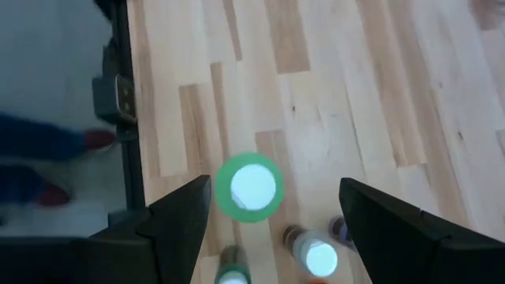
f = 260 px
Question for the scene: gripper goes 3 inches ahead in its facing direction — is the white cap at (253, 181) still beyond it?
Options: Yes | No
No
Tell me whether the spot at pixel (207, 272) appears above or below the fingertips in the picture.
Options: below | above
below
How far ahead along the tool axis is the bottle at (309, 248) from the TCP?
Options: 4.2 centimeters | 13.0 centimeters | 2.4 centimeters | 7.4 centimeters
7.4 centimeters
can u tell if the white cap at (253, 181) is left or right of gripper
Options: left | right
left
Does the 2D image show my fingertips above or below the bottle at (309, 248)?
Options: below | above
above
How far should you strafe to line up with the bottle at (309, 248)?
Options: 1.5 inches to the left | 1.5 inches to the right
1.5 inches to the right
